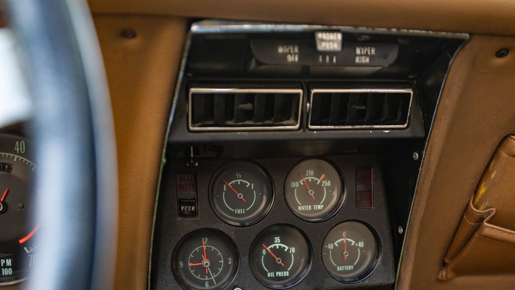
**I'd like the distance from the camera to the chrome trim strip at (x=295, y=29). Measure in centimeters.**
Approximately 76.5 cm.

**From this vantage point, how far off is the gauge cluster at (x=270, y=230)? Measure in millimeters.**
Its depth is about 943 mm.

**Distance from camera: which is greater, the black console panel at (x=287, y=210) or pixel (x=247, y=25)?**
It's the black console panel at (x=287, y=210).

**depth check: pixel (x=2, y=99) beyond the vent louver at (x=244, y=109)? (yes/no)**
No

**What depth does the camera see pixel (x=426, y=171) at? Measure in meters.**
It's about 0.899 m away.

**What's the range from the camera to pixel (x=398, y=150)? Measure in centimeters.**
The depth is 93.2 cm.

